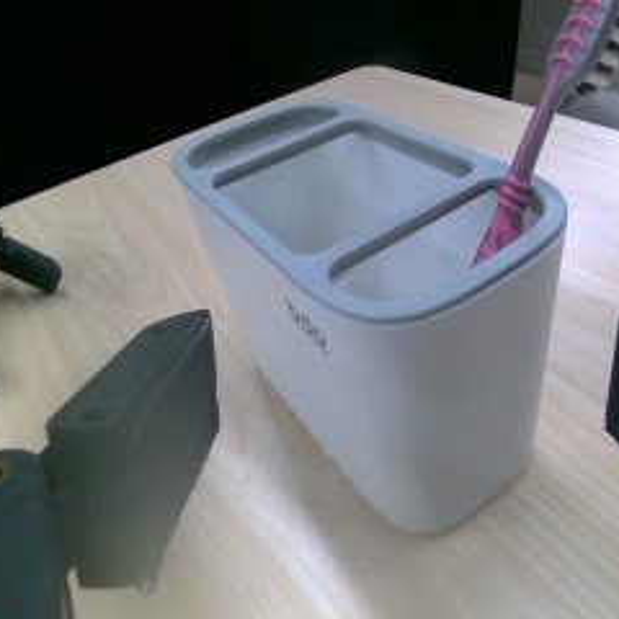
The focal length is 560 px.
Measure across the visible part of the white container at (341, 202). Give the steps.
Physical size ≈ 16.8 cm
Opposite edges: (330, 100), (501, 487)
Size in pixels = √((501 − 330)² + (487 − 100)²) = 423 px
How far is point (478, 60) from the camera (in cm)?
142.1
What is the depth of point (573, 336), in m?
0.27
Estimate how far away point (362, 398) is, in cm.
15.4
